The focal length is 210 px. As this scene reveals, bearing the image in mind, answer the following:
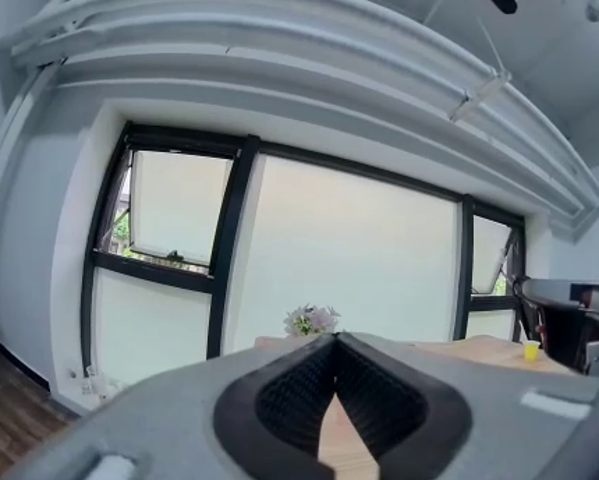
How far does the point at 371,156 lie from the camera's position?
3.976 feet

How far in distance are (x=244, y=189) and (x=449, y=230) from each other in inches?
59.90

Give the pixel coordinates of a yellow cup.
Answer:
(530,350)

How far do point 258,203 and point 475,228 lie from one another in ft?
6.015

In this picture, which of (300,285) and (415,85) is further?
(300,285)

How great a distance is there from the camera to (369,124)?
1.048 m

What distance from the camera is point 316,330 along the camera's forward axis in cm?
70.2

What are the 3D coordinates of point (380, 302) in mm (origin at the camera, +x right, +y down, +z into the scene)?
(531, 419, 1296)

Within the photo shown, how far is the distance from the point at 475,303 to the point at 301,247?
4.882ft

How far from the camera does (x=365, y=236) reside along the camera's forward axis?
52.42 inches

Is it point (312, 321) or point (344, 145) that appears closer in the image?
point (312, 321)

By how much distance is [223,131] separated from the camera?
1.231 m

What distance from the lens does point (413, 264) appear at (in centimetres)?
134.3

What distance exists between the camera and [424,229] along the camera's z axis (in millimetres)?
1378

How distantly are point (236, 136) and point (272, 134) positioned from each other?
24.8cm

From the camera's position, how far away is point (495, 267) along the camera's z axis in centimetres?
151.6

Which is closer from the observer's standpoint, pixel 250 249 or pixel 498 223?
pixel 250 249

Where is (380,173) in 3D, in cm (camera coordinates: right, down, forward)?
(54.9, -45.9, 132.8)
